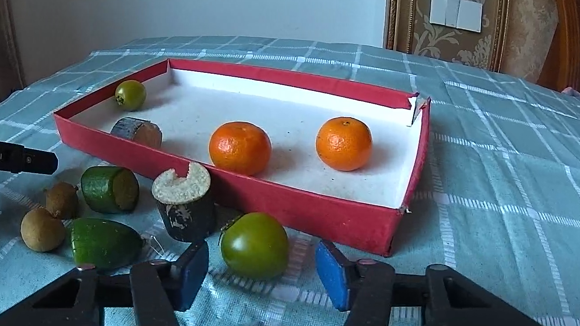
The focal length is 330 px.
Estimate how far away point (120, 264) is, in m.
0.163
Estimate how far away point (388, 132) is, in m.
0.298
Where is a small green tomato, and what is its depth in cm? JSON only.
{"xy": [131, 93], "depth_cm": 33.2}
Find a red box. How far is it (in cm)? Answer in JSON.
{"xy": [310, 213], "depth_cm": 18.1}
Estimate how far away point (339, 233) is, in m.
0.181
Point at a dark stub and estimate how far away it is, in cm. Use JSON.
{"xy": [185, 209], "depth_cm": 17.6}
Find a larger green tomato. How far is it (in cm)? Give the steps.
Pixel: (255, 246)
Edge pixels: (219, 246), (289, 246)
Span in the image = 289 - 219 = 70 px
Actual span ≈ 3.5 cm
Depth = focal length * actual span / span in the image = 330 * 3.5 / 70 = 16.5 cm
